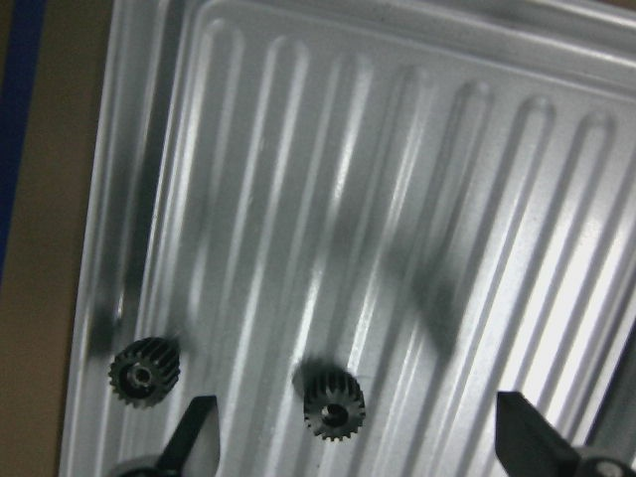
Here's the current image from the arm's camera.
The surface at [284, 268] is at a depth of 15.9 centimeters.
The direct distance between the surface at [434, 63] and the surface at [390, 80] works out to 1.5 centimeters.
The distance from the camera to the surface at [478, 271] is 15.8 centimeters.
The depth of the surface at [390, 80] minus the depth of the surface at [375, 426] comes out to -2.6 centimeters.
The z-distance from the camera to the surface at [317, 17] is 14.1 centimeters.
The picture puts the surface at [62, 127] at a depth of 15.1 centimeters.
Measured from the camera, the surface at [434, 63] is 14.4 centimeters away.
